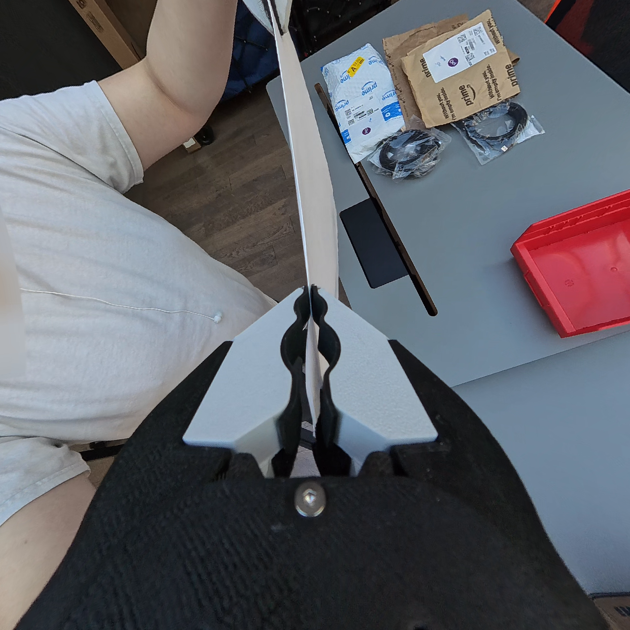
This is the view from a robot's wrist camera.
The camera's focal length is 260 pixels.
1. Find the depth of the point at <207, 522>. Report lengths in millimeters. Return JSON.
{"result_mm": 47}
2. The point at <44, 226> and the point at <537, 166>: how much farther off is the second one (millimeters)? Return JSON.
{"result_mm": 300}
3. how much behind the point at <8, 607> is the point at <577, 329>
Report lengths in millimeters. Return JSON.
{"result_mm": 276}
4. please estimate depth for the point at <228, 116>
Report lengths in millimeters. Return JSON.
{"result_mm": 2438}
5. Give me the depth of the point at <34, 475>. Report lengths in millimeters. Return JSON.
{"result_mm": 292}
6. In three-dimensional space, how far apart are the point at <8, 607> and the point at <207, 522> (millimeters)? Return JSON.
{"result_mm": 387}
